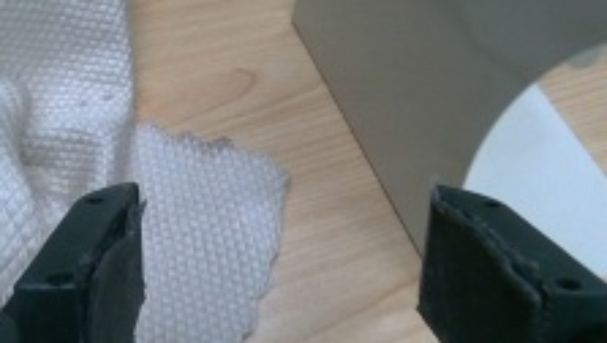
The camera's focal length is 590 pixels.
- Of the point at x=25, y=186 and the point at x=461, y=270, which sits deeper in the scene?
- The point at x=25, y=186
- Which is the more faraway one, the point at x=480, y=227 or the point at x=197, y=123?
- The point at x=197, y=123
- Distance of the point at x=186, y=66 from the lens? No need to be exact.
- Around 9 inches
- How far away from the viewer does the point at x=502, y=1 sit? No need to be exact.
- Around 6 inches
